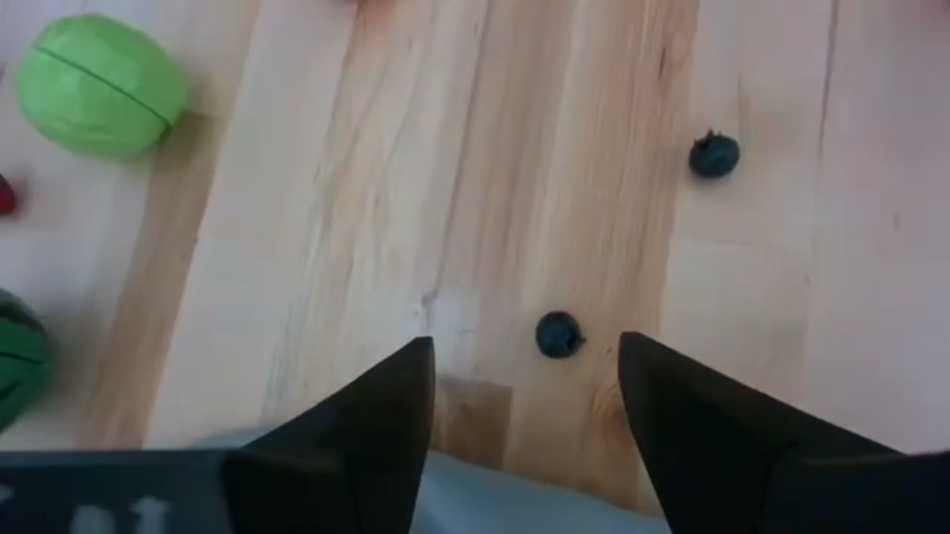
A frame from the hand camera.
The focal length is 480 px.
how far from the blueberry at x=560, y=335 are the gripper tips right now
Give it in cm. 4.8 cm
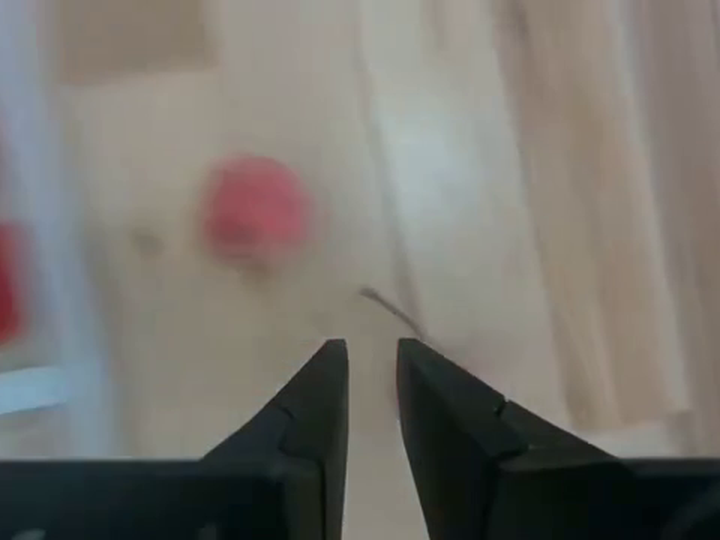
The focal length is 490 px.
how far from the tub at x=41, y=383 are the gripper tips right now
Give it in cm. 10.2 cm
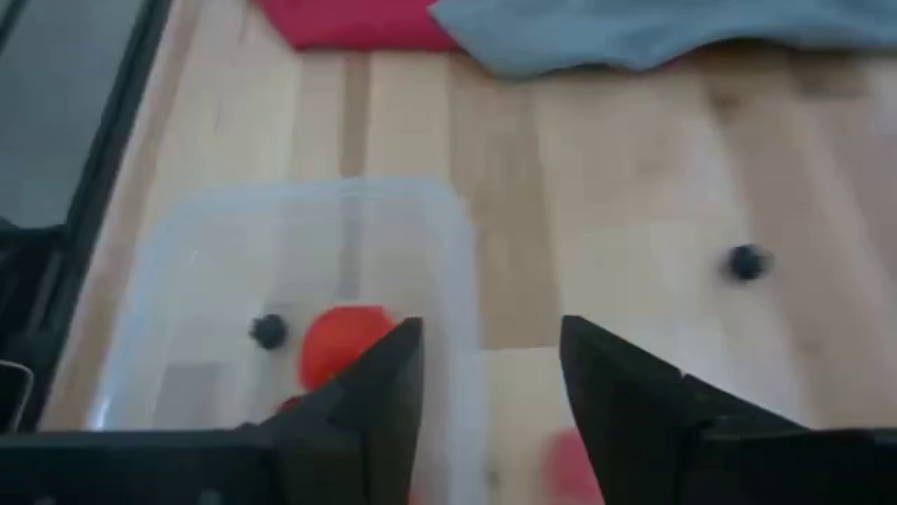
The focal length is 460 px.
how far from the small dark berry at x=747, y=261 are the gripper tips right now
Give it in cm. 13.9 cm
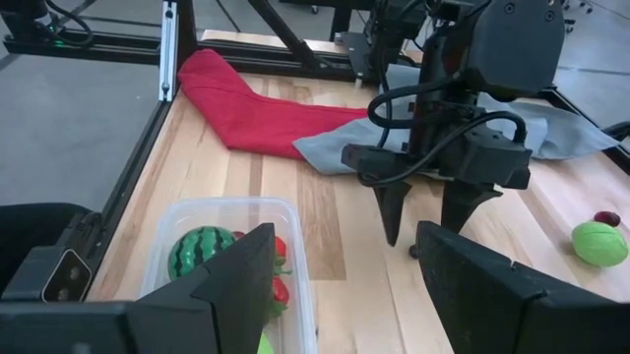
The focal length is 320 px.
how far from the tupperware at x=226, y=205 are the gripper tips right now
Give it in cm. 20.9 cm
